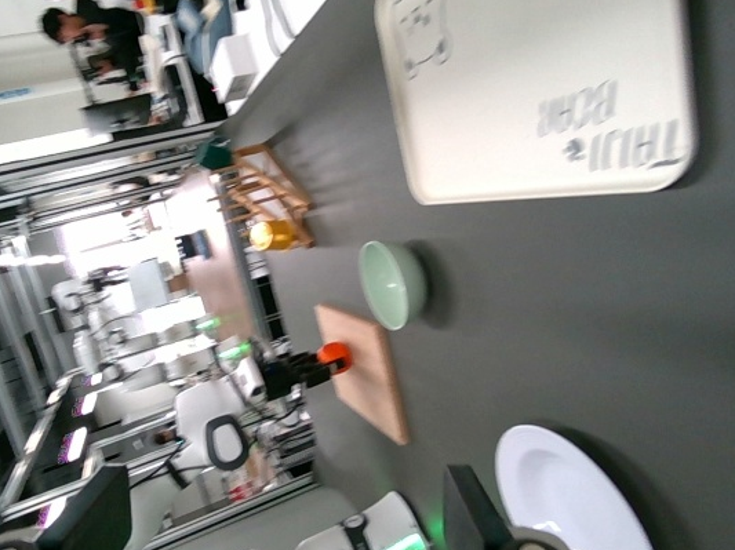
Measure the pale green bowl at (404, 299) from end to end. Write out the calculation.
Real span ≈ 12.8 cm
Endpoints: (373, 241), (412, 319)
Span in the image = √((412 - 373)² + (319 - 241)²) = 87 px
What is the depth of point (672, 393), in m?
0.434
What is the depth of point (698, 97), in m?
0.348
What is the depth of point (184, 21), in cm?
134.5
